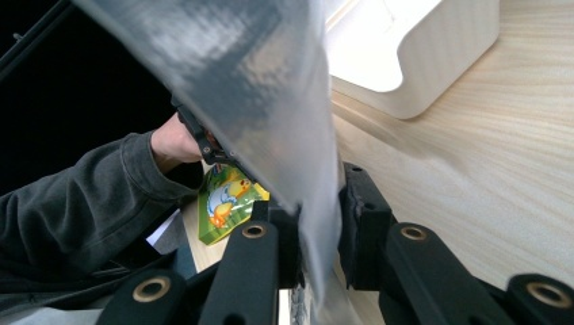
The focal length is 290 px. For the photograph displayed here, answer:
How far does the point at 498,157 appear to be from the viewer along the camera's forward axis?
0.217m

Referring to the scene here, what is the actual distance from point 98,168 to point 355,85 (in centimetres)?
35.2

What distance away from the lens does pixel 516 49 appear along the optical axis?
0.264 m

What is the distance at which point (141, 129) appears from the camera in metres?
1.183

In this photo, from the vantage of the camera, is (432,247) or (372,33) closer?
(432,247)

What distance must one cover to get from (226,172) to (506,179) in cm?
30.1

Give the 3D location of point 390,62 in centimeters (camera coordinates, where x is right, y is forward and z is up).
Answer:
(12.7, 35.5, 12.2)

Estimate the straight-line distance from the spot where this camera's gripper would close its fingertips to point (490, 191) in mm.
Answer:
166

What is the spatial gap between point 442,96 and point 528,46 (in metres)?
0.079

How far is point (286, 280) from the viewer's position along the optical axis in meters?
0.080

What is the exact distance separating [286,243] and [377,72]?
33.3cm

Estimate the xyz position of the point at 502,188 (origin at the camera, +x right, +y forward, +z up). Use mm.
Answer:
(151, 204, -18)

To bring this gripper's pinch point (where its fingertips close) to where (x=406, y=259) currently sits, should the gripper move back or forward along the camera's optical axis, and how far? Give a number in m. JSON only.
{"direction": "back", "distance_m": 0.052}

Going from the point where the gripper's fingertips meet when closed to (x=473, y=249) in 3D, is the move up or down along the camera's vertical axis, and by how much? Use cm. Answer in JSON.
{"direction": "down", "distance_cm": 4.9}

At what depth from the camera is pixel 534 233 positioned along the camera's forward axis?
179 millimetres

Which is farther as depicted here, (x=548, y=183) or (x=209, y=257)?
(x=209, y=257)

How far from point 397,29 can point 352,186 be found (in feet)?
1.212

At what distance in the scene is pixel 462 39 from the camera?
25.0 centimetres

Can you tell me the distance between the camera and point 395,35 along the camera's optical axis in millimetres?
382

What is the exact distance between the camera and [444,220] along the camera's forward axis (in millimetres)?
215

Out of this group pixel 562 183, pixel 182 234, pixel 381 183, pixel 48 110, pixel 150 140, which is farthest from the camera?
pixel 48 110

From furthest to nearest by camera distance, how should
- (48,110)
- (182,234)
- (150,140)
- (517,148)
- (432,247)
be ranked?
(48,110), (182,234), (150,140), (517,148), (432,247)

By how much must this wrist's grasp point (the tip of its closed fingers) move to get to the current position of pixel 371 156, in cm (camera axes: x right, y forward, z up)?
(7.6, 17.9, 1.5)

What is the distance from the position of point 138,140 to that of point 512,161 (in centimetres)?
39.3

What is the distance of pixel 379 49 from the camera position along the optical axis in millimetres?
386

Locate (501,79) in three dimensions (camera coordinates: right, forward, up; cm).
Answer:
(18.8, 25.5, 7.4)

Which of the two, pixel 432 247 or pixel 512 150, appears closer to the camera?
pixel 432 247
